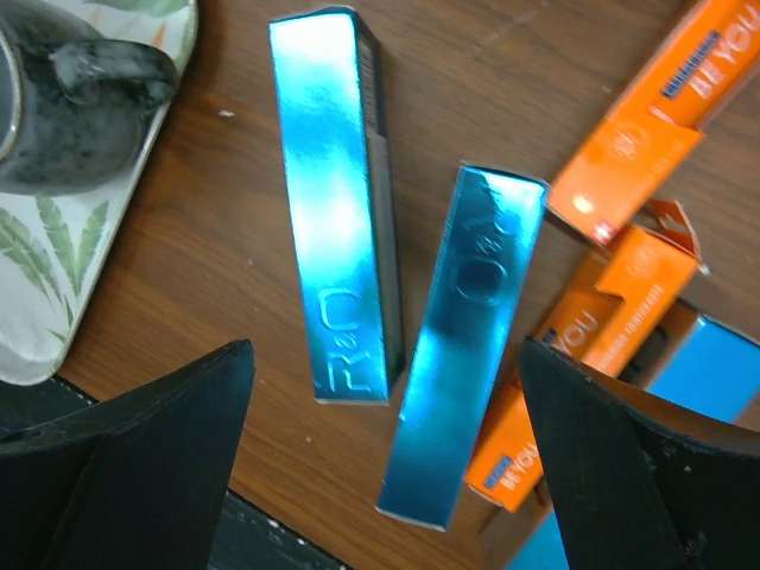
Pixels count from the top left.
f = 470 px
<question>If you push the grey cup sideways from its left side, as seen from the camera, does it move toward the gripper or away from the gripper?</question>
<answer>toward the gripper</answer>
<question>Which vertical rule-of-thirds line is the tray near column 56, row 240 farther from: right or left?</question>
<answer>right</answer>
